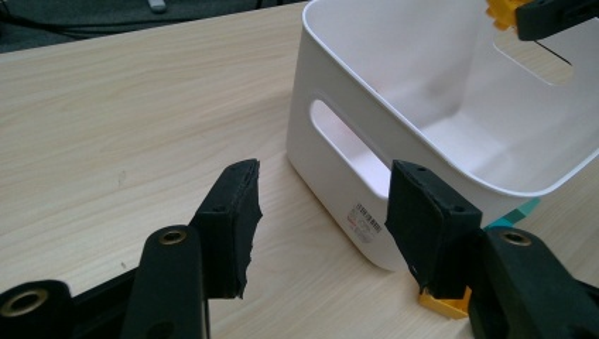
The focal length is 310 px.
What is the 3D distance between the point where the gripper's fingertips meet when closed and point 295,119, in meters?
0.146

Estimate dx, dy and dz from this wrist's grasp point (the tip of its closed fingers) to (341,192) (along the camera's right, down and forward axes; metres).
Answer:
(0.023, 0.010, 0.125)

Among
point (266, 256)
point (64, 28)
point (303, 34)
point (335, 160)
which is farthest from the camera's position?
point (64, 28)

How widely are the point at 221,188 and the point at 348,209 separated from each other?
0.166m

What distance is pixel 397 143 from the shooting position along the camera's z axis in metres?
0.164

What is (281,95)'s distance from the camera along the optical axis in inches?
14.44

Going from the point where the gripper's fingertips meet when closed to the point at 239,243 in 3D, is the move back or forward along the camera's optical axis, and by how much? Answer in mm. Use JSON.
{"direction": "back", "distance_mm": 31}

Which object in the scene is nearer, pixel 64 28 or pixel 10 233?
pixel 10 233

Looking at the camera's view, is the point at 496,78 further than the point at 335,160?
Yes

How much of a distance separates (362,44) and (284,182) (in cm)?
14.8

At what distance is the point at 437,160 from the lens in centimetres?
14.7

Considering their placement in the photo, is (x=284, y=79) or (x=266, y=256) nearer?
(x=266, y=256)

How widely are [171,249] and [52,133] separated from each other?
1.008 ft

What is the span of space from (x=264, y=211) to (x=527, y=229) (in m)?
0.267

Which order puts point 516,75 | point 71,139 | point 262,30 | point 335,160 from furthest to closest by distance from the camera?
point 262,30 → point 516,75 → point 71,139 → point 335,160

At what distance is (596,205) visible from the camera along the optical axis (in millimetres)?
343

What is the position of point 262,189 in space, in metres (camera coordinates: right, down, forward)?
(-0.035, 0.019, 0.290)

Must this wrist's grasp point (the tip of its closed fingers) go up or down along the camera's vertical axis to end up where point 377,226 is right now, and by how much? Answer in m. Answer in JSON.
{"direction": "down", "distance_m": 0.033}

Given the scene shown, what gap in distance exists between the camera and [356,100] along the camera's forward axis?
0.176m

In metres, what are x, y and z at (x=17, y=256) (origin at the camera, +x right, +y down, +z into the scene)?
(-0.209, 0.064, 0.226)

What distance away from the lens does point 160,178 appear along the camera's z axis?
0.917ft

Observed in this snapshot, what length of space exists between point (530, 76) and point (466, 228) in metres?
0.345

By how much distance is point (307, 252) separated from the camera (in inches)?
10.29

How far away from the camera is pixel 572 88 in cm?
29.1

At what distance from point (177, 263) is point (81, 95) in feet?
1.122

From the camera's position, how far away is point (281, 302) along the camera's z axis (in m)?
0.235

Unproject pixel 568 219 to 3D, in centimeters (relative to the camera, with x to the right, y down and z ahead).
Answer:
(28.8, 5.3, 32.6)
